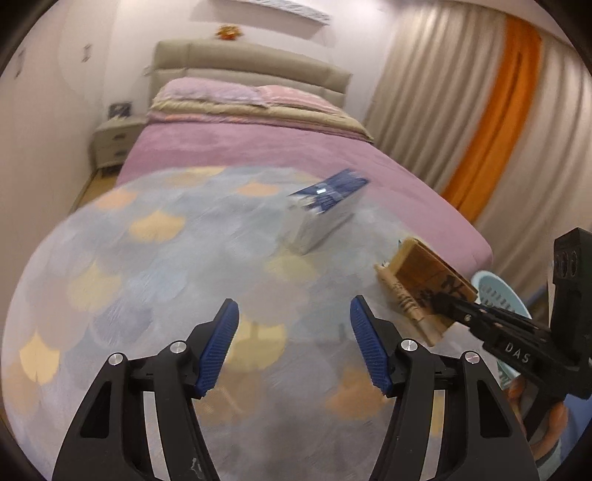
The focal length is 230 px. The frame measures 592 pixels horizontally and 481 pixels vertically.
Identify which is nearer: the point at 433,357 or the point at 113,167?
the point at 433,357

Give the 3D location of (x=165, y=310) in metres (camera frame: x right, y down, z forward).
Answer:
(-0.100, 0.050, 0.149)

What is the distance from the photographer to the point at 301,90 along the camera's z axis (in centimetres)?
177.1

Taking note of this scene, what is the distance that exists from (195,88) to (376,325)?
159.0cm

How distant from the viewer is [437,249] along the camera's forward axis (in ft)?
2.35

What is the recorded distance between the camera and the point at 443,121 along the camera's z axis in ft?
4.96

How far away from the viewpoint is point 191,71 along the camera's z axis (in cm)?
127.5

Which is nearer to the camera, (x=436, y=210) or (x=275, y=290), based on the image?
(x=275, y=290)

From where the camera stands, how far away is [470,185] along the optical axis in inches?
57.25

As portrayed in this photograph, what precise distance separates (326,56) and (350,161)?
1.62 metres

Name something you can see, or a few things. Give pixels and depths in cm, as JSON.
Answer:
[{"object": "pink cover", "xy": [259, 148], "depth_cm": 96.2}, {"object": "scale-pattern cloth", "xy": [155, 259], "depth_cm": 17.5}]

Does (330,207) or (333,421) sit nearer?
(333,421)

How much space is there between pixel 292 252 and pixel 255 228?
0.157 feet

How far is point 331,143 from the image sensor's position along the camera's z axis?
4.448 ft

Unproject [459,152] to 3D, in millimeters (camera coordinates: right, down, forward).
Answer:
(1388, -793, 1456)

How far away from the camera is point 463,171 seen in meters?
1.49

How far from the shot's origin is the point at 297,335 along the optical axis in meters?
0.17

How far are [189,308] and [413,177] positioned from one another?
1577 millimetres
